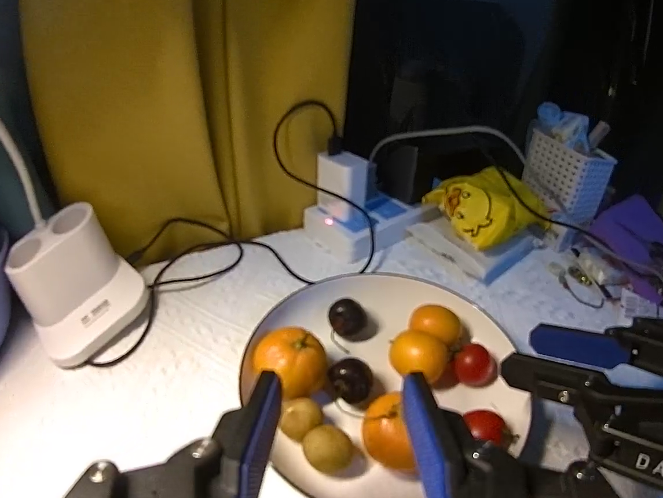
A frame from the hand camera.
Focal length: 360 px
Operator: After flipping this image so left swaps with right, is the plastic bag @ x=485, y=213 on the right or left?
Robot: Left.
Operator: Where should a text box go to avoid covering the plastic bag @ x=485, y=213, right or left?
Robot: Left.
